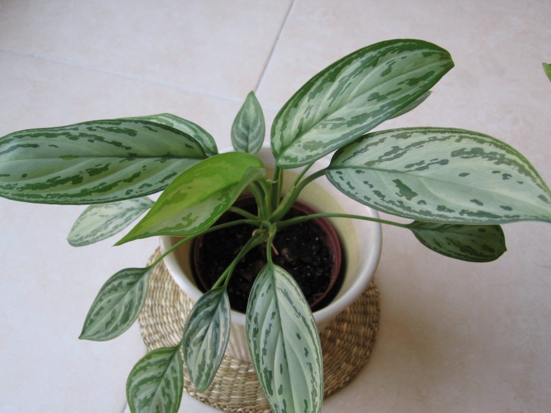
Between the variegated leaf at (354, 98) and the white ceramic outer pot at (348, 235), what's closest to the camera? Answer in a sentence.
Answer:
The variegated leaf at (354, 98) and the white ceramic outer pot at (348, 235) differ in depth, and the closer of them is the variegated leaf.
How wide is the white ceramic outer pot at (348, 235) from the gripper's point of view? Answer in a sentence.
Answer:
The span of the white ceramic outer pot at (348, 235) from edge to edge is 5.9 inches.
Determine the physical width of the pot rim at (338, 300). Answer in a sentence.
Answer:
From the image, the width of the pot rim at (338, 300) is estimated at 5.7 inches.
Quick one: depth of the pot rim at (338, 300)? Answer in a sentence.
Answer:
The distance from the camera to the pot rim at (338, 300) is 20.3 inches.
Give the 3D distance separating the variegated leaf at (354, 98) and the white ceramic outer pot at (348, 235). Answer in a sentence.
Answer:
The Euclidean distance from the variegated leaf at (354, 98) to the white ceramic outer pot at (348, 235) measures 6.3 inches.
